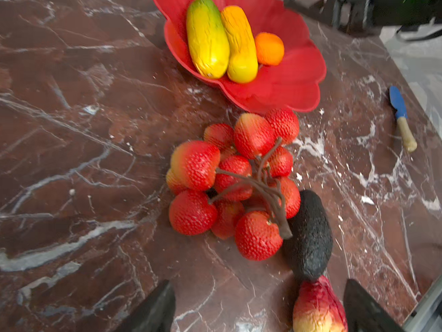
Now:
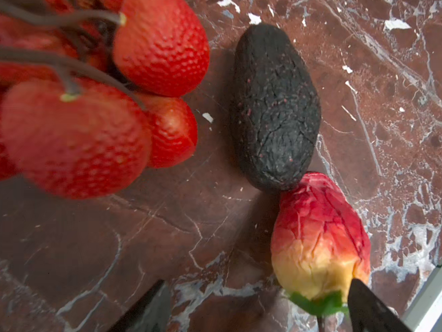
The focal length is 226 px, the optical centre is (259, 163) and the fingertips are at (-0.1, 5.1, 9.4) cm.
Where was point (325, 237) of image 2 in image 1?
[330, 311]
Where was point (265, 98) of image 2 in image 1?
[313, 233]
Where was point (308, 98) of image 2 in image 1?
[330, 237]
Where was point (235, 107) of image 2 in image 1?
[296, 230]
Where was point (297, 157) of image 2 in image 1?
[321, 265]
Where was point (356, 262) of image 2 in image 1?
[343, 329]
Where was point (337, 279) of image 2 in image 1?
out of view
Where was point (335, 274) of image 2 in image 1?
out of view
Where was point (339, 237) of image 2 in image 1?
[335, 314]
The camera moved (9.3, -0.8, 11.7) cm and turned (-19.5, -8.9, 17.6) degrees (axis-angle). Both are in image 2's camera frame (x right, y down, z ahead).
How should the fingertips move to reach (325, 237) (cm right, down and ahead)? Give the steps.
Match in image 1: (330, 311)
Lens distortion: small
Corrected for the turn = (330, 311) rotated by (19.5, 8.9, -17.6) degrees = (387, 195)
Disparity in x = 387 - 325 = 62 px
Pixels from centre = 387 - 259 = 128 px
Depth = (focal length * move right - pixels from centre * move ahead) / disparity = (226 * 9.3 - 128 * 11.7) / 62 = (2101.8 - 1497.6) / 62 = 604.2 / 62 = 9.7 cm
Right of the camera ≈ 2.9 cm
Down from the camera ≈ 3.0 cm
Offset = (right, down, depth) - fingertips = (2.9, 3.0, 9.7) - (-0.1, 5.1, 9.4) = (3.0, -2.1, 0.3) cm
Is that point where the fingertips would close? maybe
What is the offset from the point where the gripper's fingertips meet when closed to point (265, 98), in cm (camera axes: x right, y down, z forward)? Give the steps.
Match in image 1: (313, 233)
Lens distortion: small
Corrected for the turn = (313, 233) rotated by (19.5, 8.9, -17.6) degrees = (357, 131)
Disparity in x = 357 - 265 = 92 px
Pixels from centre = 357 - 259 = 98 px
Depth = (focal length * move right - pixels from centre * move ahead) / disparity = (226 * 9.3 - 98 * 11.7) / 92 = (2101.8 - 1146.6) / 92 = 955.2 / 92 = 10.4 cm
Right of the camera ≈ 0.3 cm
Down from the camera ≈ -2.7 cm
Offset = (right, down, depth) - fingertips = (0.3, -2.7, 10.4) - (-0.1, 5.1, 9.4) = (0.4, -7.8, 1.0) cm
Is that point where the fingertips would close? no
